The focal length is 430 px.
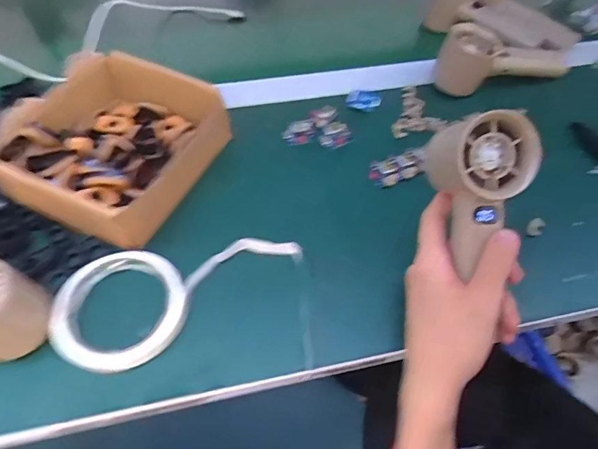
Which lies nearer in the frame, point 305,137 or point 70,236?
point 70,236

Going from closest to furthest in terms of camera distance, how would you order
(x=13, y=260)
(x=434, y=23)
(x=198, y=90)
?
(x=13, y=260), (x=198, y=90), (x=434, y=23)

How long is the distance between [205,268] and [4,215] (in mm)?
189

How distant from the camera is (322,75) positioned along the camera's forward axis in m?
0.519

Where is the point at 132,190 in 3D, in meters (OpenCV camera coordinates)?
(-0.150, -0.030, 0.392)

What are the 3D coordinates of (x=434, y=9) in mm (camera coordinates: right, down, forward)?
(179, -284, 573)

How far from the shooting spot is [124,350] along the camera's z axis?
0.324m

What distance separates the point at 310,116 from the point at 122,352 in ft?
0.953

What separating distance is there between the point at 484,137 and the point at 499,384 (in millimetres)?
302

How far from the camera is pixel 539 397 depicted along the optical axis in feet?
1.490

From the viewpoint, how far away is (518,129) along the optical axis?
0.288 metres

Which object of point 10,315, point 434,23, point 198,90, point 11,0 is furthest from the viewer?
point 11,0

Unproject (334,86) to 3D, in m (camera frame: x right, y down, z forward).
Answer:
(0.043, -0.166, 0.526)

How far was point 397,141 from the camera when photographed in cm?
46.2

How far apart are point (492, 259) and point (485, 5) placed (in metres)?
0.428

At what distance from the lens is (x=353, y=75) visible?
1.714 ft

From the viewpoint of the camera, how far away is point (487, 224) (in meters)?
0.298

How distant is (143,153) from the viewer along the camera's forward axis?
417mm

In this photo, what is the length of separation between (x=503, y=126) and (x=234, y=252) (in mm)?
229

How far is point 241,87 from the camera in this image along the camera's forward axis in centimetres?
51.9

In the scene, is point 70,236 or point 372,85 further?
point 372,85

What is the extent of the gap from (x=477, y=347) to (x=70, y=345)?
0.934 feet

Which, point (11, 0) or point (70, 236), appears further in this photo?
point (11, 0)
